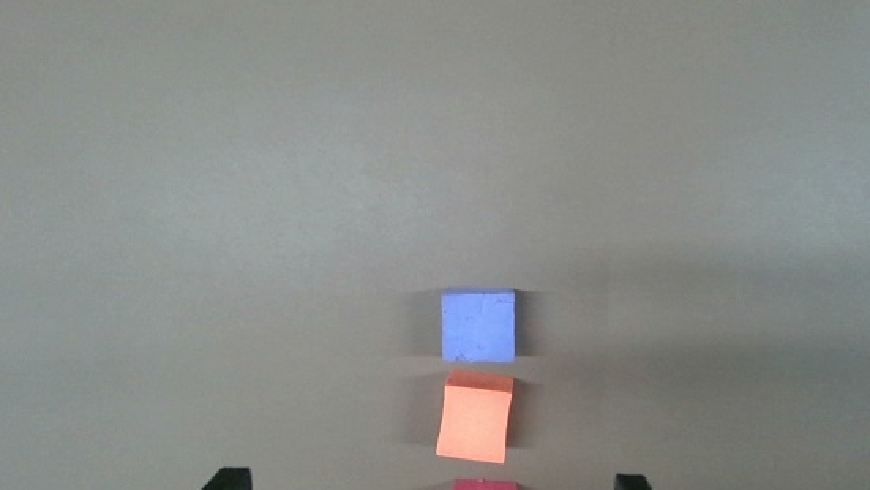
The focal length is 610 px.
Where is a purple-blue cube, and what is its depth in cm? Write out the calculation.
Pixel: (479, 316)
Edge pixels: (442, 325), (513, 325)
Apparent size = 513 - 442 = 71 px
Real size: about 6.0 cm
Distance from the camera = focal length * real size / apparent size = 610 * 6.0 / 71 = 51.5 cm
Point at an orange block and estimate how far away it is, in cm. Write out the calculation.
Pixel: (476, 397)
Edge pixels: (442, 412), (507, 420)
Apparent size = sqrt((507 - 442)^2 + (420 - 412)^2) = 65 px
Real size: about 5.6 cm
Distance from the camera = focal length * real size / apparent size = 610 * 5.6 / 65 = 52.6 cm
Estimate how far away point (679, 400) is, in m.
0.57
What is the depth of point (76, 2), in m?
0.58
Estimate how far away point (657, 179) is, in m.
0.56
